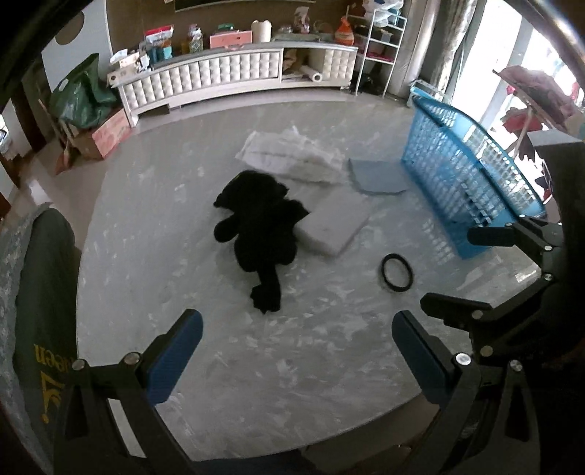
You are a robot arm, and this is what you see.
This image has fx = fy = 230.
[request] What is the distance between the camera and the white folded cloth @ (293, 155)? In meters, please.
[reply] Around 0.314 m
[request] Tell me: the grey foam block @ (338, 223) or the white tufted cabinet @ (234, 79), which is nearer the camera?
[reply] The grey foam block
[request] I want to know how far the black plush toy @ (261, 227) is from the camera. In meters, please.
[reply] Around 0.221 m
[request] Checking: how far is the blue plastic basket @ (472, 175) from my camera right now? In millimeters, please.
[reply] Around 206 mm
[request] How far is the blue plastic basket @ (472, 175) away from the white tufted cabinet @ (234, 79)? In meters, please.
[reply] Around 1.568 m
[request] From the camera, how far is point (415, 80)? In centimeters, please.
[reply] Around 140.2 cm
